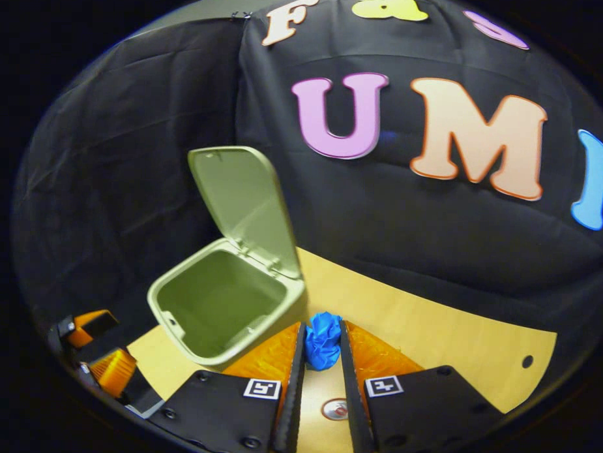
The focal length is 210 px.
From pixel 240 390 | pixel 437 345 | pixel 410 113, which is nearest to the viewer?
pixel 240 390

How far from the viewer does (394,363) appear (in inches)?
2.97

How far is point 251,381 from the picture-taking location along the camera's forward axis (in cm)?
6.4

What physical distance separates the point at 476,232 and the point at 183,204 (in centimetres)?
97.7

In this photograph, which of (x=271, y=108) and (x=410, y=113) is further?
(x=271, y=108)

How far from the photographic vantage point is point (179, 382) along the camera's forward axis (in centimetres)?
31.0

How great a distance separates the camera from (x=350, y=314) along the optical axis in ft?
1.502

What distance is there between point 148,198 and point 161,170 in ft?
0.397

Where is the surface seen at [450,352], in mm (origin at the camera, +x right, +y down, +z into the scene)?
(318, 300, 301)

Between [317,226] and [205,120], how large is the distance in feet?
2.199

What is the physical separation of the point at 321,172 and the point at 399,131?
29.4 cm

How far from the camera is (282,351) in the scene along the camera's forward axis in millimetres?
99

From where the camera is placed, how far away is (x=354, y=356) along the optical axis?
0.296 ft

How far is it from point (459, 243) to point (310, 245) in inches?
22.67

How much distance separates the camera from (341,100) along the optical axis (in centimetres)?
50.2

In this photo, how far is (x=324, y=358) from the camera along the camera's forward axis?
4.43 inches

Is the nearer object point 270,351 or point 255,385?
point 255,385

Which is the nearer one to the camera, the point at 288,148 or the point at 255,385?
the point at 255,385

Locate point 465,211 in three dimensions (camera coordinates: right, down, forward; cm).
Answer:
(42.0, -5.6, 43.8)

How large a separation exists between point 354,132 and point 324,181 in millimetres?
212

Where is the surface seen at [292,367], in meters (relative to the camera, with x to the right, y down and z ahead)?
(-0.006, 0.076, 0.082)

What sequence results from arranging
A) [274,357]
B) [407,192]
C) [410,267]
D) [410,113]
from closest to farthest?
[274,357] → [410,113] → [407,192] → [410,267]

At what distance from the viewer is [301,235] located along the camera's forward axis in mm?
911
